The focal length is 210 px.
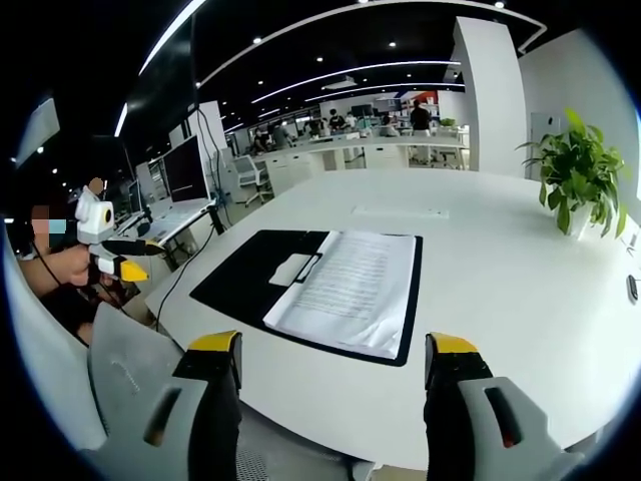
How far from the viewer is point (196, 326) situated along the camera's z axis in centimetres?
33.7

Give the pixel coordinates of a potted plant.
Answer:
(581, 170)

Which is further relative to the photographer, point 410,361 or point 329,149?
point 329,149

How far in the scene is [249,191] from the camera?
3352mm

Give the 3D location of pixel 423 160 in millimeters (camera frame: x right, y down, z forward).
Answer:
(2005, -1794, 3946)

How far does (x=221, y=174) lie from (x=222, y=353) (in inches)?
158.98

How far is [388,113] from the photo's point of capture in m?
4.270

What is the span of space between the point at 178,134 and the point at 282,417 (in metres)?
5.010

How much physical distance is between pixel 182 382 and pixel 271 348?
229mm

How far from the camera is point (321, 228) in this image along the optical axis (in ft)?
1.936

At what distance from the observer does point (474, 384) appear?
0.068m

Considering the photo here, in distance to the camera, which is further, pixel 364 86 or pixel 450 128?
pixel 364 86

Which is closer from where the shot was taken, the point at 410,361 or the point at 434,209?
the point at 410,361

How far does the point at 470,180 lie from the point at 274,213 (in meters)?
0.849

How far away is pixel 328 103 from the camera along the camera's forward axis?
4.968 metres

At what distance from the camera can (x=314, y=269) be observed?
1.371ft

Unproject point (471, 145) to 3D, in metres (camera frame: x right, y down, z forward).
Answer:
(1.977, -1.380, 2.218)

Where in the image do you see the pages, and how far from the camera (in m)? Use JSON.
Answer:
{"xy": [351, 286], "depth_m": 0.357}

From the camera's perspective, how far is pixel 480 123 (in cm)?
175.1
